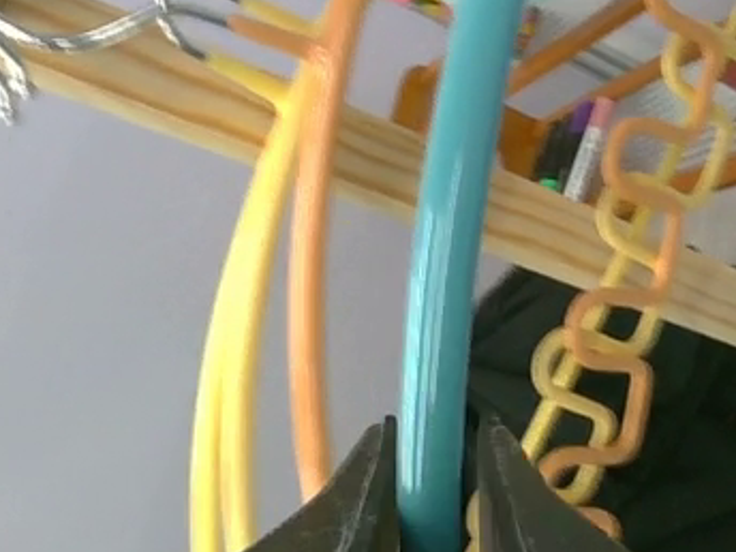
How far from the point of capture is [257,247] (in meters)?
0.21

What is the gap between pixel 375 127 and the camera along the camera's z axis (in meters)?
0.25

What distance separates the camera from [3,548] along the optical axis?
0.76 m

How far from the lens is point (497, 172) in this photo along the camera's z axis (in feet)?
0.86

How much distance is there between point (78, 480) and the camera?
785mm

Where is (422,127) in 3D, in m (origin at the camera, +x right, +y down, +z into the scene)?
(0.055, -0.144, 0.821)

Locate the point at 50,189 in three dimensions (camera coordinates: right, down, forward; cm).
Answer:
(-29.0, -7.9, 80.3)

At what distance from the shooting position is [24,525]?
76.7 cm

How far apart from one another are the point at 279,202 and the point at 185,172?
2.177ft

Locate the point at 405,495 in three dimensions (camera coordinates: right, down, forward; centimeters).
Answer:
(0.5, 3.0, 11.2)

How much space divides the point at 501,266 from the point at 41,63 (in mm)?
736

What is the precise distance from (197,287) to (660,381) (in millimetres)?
512

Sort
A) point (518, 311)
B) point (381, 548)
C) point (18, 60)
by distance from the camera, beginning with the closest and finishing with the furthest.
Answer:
point (381, 548) → point (18, 60) → point (518, 311)

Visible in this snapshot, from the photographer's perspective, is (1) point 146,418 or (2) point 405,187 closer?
(2) point 405,187

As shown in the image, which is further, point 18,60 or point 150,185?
point 150,185

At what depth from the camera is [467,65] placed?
10.9 centimetres

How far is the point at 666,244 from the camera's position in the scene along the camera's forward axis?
9.68 inches

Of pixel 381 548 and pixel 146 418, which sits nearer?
pixel 381 548

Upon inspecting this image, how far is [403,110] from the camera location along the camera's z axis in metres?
0.84

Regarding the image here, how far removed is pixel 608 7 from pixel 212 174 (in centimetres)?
45.9

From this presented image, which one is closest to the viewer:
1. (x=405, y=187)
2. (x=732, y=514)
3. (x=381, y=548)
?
(x=381, y=548)

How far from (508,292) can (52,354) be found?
430mm

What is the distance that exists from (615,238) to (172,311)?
639 millimetres
